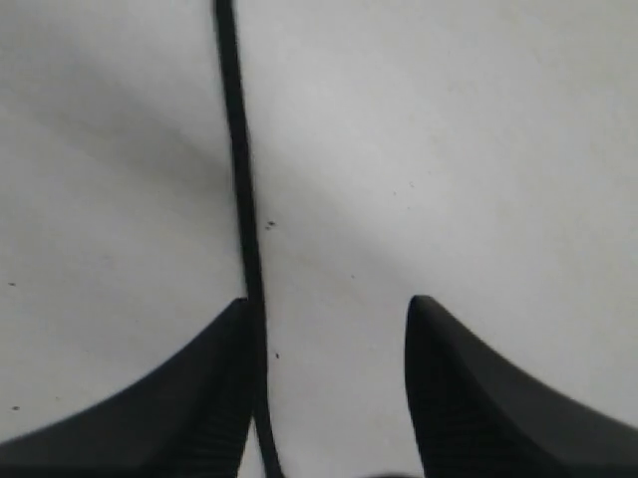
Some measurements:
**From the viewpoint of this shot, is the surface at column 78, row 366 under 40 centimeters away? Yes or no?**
yes

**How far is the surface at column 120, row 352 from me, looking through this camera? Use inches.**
Roughly 7.8 inches from the viewpoint.

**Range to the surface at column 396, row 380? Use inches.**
9.3 inches, roughly.

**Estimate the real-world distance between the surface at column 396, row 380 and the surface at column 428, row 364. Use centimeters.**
Straight line: 14.9 centimeters.

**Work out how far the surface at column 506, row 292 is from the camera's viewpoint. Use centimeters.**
That's 23.7 centimeters.

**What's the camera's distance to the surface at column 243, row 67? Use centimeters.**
That's 17.9 centimeters.

